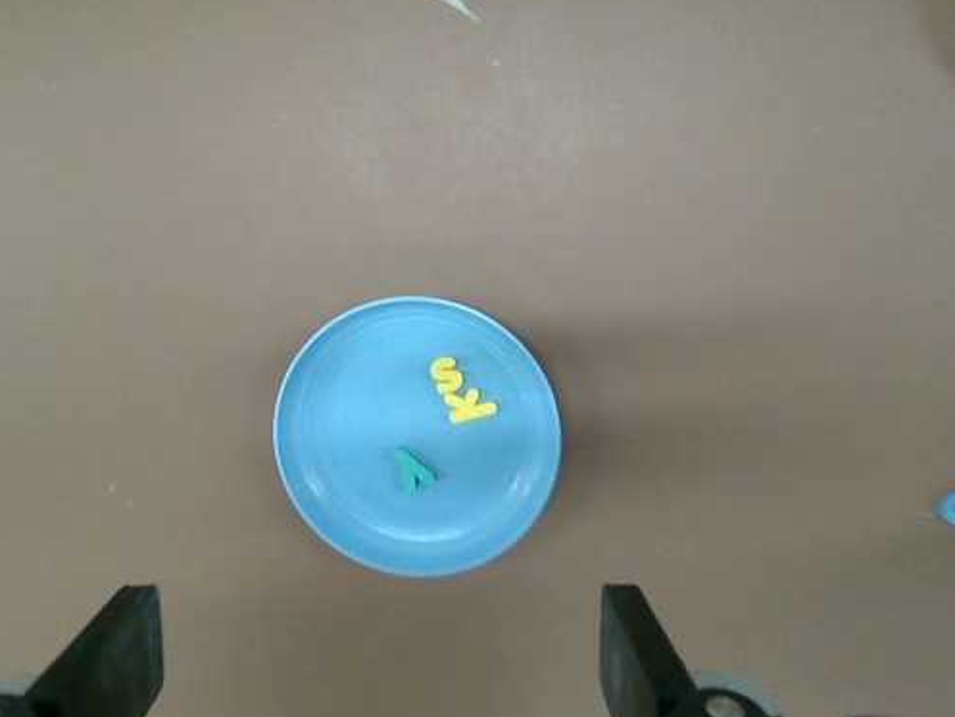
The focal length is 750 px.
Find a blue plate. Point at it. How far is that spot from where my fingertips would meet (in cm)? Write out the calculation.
Where the fingertips would meet: pixel (383, 601), depth ≈ 16.4 cm
Blue plate: pixel (362, 412), depth ≈ 52.2 cm
Forward = object depth - fingertip depth = 52.2 - 16.4 = 35.8 cm
Right of the fingertips ≈ -3.8 cm
Down from the fingertips ≈ 0.2 cm
Straight-line distance = √(forward² + right² + down²) = √(35.8² + (-3.8)² + 0.2²) = 36.0 cm
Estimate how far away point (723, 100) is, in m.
0.483
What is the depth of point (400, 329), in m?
0.510
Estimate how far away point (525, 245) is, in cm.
50.6
